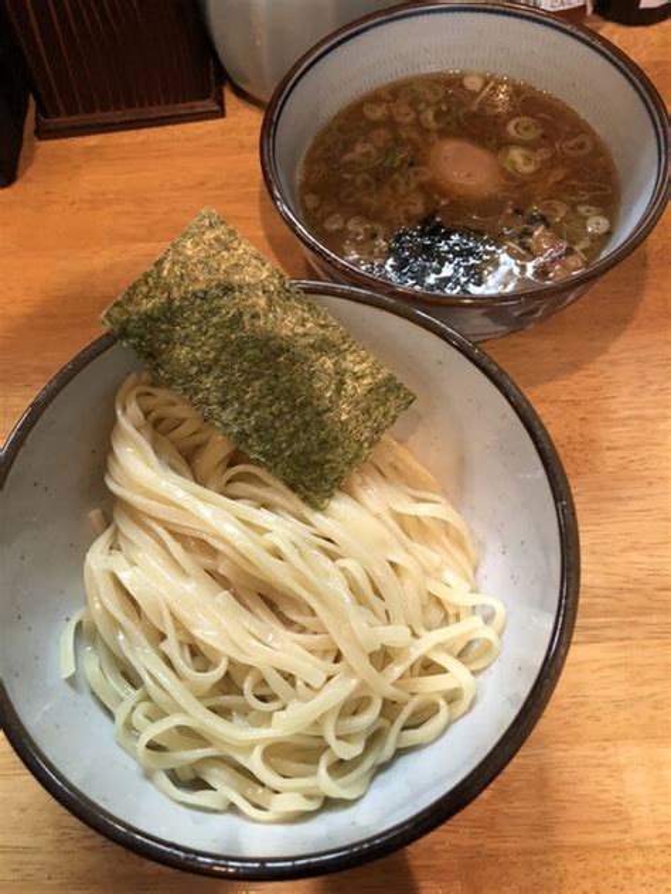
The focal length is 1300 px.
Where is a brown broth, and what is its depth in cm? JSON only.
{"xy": [443, 222], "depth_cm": 53.0}
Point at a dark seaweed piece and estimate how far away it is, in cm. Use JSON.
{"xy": [259, 360], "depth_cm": 44.3}
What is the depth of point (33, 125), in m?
0.59
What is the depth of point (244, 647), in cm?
43.3
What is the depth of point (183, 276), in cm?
43.9
